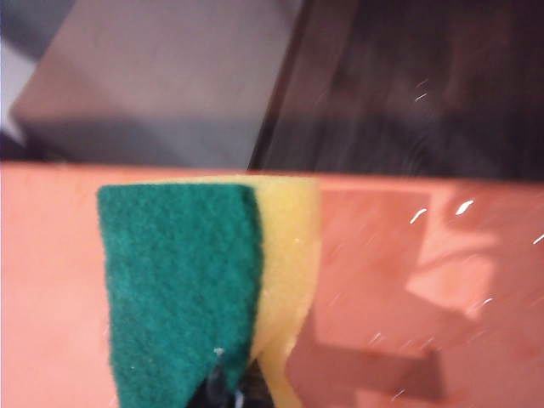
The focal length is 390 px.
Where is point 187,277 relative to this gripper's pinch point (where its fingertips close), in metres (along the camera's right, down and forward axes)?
(-0.015, -0.017, 0.008)

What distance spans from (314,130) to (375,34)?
87mm

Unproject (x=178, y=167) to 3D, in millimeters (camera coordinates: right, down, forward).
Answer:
(-81, -29, 320)

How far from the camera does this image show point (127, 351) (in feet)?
0.375

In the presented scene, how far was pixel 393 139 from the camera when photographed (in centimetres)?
24.9

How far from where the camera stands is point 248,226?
9.7 cm

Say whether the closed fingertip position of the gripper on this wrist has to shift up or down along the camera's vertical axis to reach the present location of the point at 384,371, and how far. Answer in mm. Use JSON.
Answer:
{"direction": "down", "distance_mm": 45}

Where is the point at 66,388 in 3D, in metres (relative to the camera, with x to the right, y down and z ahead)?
(-0.141, 0.124, 0.259)

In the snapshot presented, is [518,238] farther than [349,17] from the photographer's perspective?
No

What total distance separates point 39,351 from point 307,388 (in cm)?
20.7

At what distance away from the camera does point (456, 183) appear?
219 mm

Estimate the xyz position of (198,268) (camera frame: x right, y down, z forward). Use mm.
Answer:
(-21, 17, 102)

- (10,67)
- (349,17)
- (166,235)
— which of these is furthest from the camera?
(10,67)

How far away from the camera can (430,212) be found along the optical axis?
0.697 feet

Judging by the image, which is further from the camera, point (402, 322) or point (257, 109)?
point (257, 109)

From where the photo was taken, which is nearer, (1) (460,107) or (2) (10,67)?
(1) (460,107)

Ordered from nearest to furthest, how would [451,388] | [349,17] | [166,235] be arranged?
[166,235], [451,388], [349,17]

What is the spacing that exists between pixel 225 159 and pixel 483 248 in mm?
189

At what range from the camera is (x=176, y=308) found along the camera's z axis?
105mm

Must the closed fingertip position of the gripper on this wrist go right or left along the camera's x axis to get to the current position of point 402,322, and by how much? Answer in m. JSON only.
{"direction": "right", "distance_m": 0.072}

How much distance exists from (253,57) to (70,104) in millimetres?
227

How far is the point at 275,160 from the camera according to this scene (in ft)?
0.924

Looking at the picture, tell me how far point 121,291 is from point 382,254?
0.144 metres

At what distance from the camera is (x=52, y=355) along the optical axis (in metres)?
0.277

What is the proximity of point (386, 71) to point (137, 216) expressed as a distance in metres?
0.219

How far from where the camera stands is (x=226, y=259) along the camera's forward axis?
98 mm

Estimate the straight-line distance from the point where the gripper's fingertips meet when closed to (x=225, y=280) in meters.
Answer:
0.018
